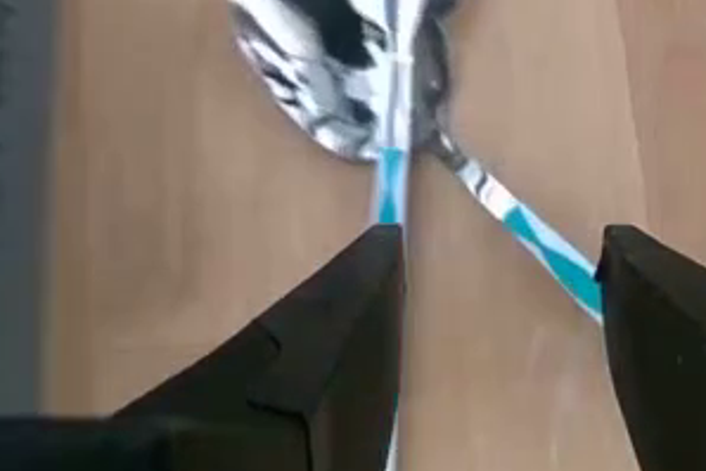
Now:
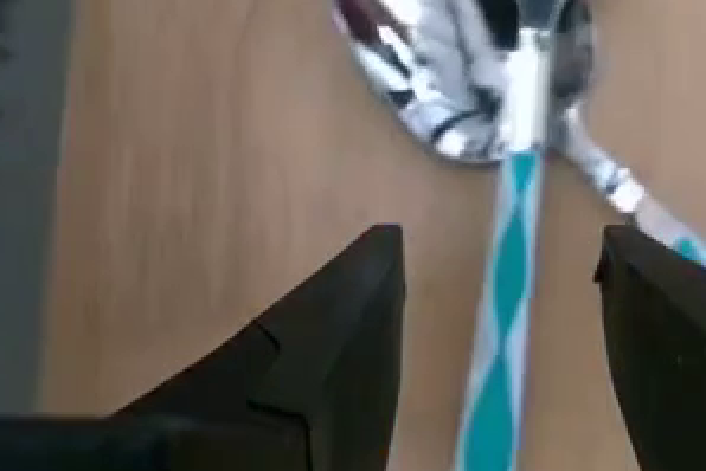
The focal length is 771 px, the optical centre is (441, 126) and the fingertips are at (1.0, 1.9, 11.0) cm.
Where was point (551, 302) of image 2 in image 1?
[427, 274]
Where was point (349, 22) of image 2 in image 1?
[256, 54]
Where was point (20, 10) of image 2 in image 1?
[12, 68]
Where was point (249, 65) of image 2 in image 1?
[191, 93]
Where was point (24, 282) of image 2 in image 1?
[29, 274]
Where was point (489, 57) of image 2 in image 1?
[355, 76]
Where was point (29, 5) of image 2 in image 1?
[21, 62]
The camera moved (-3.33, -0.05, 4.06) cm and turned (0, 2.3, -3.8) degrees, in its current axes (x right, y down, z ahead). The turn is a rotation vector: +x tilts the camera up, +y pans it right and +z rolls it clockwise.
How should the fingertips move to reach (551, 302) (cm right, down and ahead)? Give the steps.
Match in image 1: (427, 274)
Lens distortion: small
Without the rotation = (427, 274) rotated by (0, -2.3, 3.8) degrees = (386, 272)
Shift in x = 386 − 551 = -165 px
Pixels from centre = 386 − 441 = -55 px
Depth = (focal length × move right − pixels from centre × move ahead) / shift = (771 × (-3.33) − (-55) × 4.06) / (-165) = (-2567.43 − (-223.3)) / (-165) = -2344.13 / (-165) = 14.2 cm
Right of the camera = (x − centre x) × depth / focal length = (551 − 441) × 14.2 / 771 = 2.0 cm
Down from the camera = (y − centre y) × depth / focal length = (302 − 126) × 14.2 / 771 = 3.2 cm
From the fingertips = (right, down, depth) − fingertips = (2.0, 3.2, 14.2) − (1.0, 1.9, 11.0) = (1.0, 1.3, 3.2) cm
If I closed now, would that point be between the fingertips? no
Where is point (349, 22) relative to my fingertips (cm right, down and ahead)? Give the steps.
Match in image 1: (256, 54)
Lens distortion: small
Without the rotation = (256, 54) rotated by (0, -2.3, 3.8) degrees = (228, 40)
Shift in x = 228 − 349 = -121 px
Pixels from centre = 228 − 441 = -213 px
Depth = (focal length × move right − pixels from centre × move ahead) / shift = (771 × (-3.33) − (-213) × 4.06) / (-121) = (-2567.43 − (-864.78)) / (-121) = -1702.65 / (-121) = 14.1 cm
Right of the camera = (x − centre x) × depth / focal length = (349 − 441) × 14.1 / 771 = -1.7 cm
Down from the camera = (y − centre y) × depth / focal length = (22 − 126) × 14.1 / 771 = -1.9 cm
From the fingertips = (right, down, depth) − fingertips = (-1.7, -1.9, 14.1) − (1.0, 1.9, 11.0) = (-2.7, -3.8, 3.1) cm
If I closed now, would that point be between the fingertips? no
